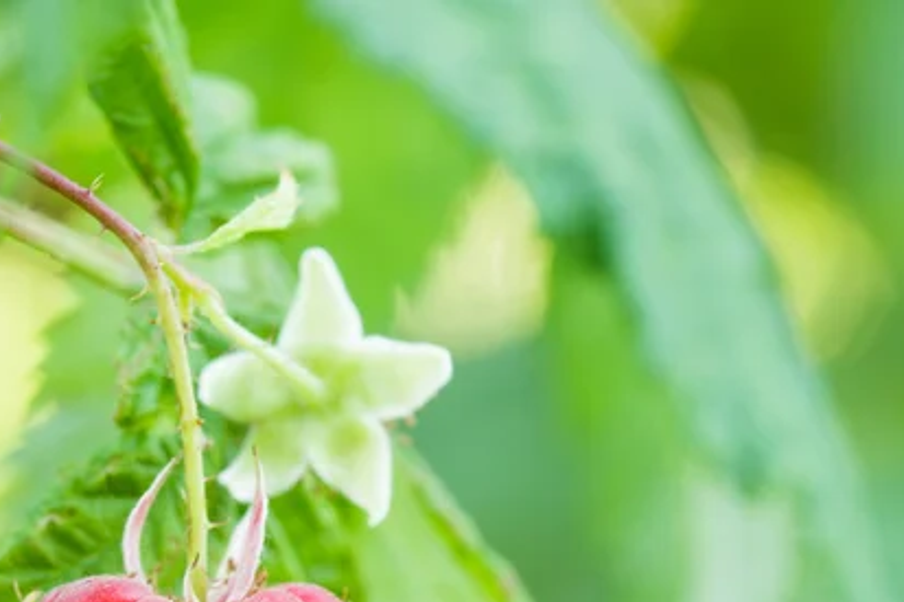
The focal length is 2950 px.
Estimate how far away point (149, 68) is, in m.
0.15
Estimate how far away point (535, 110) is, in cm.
21.1
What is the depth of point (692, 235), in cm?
22.0
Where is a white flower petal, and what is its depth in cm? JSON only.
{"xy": [355, 462], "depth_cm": 15.6}
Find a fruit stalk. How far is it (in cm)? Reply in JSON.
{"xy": [184, 425], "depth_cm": 14.1}
